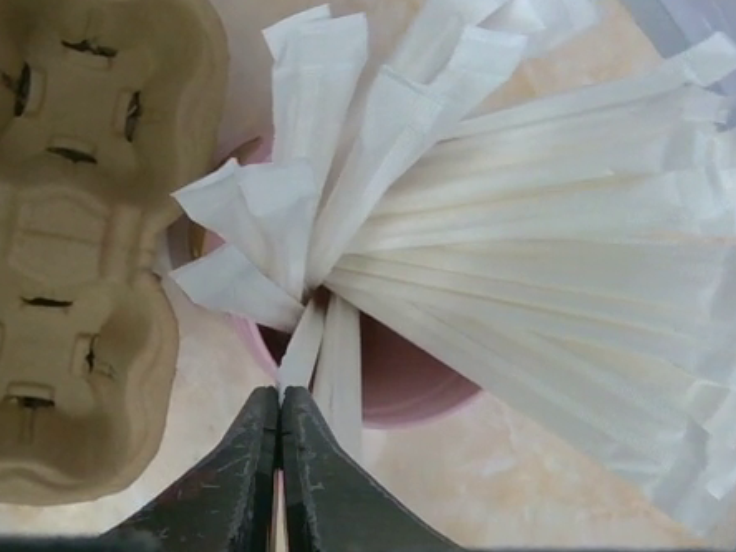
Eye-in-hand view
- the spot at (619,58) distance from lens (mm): 447
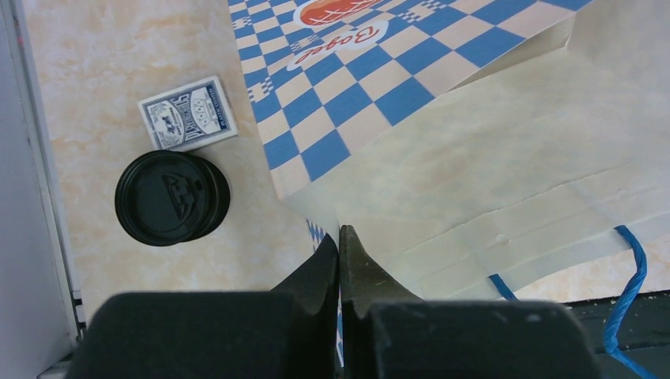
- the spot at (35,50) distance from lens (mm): 367
